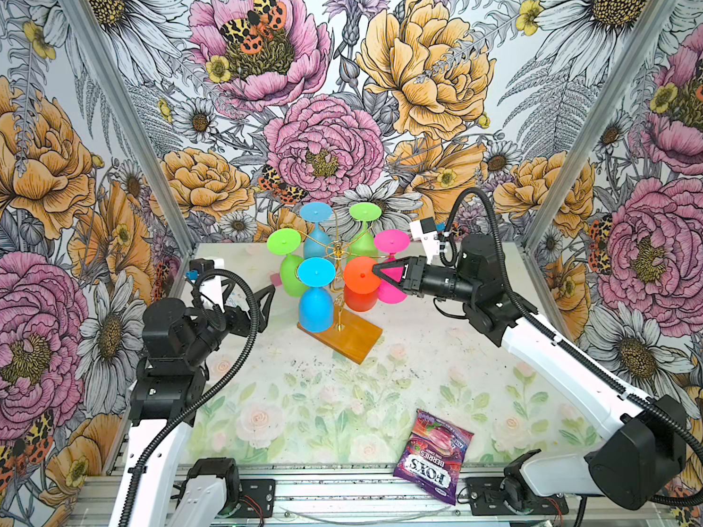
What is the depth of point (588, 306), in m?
0.999
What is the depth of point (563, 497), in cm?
75.4
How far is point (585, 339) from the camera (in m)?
1.010
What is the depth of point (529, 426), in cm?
86.3
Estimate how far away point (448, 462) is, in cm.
78.1
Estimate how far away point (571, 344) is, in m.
0.504
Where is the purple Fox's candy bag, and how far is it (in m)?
(433, 456), 0.789 m
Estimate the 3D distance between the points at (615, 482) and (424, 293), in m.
0.368
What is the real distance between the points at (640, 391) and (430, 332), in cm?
59.3
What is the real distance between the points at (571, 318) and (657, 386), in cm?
31.8
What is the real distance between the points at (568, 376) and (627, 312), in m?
0.543
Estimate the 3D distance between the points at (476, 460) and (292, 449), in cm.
41.9
